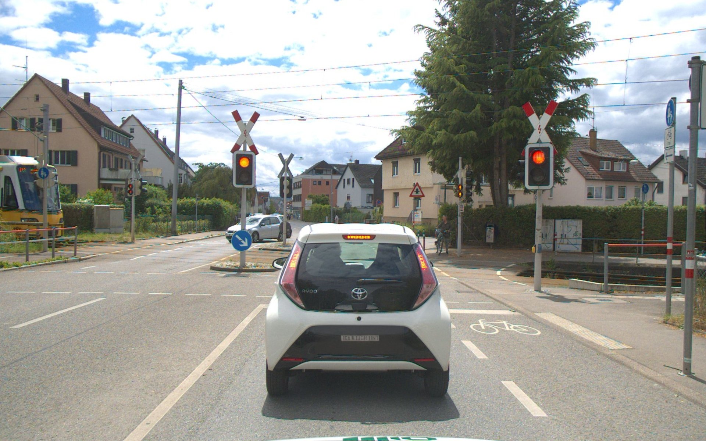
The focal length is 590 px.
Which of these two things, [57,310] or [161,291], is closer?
[57,310]

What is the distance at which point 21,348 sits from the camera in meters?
6.85

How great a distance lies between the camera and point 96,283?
13.4 meters

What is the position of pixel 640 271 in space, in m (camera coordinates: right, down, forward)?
(10.48, 1.92, 22.05)

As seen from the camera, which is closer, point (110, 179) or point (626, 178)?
point (110, 179)

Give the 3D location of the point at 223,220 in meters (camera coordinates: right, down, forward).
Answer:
(-12.69, 0.35, 55.75)

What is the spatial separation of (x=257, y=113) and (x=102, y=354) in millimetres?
11550

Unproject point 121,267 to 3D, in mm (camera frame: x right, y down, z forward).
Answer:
(-7047, 1440, 17615)

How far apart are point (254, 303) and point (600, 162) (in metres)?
55.8

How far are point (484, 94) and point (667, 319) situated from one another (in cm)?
2077

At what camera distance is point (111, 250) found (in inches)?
969

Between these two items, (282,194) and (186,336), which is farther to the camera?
(282,194)

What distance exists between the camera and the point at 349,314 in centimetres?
491

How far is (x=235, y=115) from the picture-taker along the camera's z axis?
17109 mm

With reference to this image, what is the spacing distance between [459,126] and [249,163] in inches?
468

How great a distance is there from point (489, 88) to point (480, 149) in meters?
2.69

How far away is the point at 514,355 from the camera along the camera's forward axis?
6769 millimetres

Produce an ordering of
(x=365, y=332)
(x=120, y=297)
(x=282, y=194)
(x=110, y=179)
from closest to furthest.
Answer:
(x=365, y=332) → (x=120, y=297) → (x=282, y=194) → (x=110, y=179)

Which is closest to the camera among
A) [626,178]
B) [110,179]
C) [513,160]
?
[513,160]

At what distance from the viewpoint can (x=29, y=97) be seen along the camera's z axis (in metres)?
52.6

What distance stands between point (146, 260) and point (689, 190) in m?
65.1

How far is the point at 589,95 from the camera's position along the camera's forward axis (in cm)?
2463

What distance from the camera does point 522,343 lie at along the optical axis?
768cm
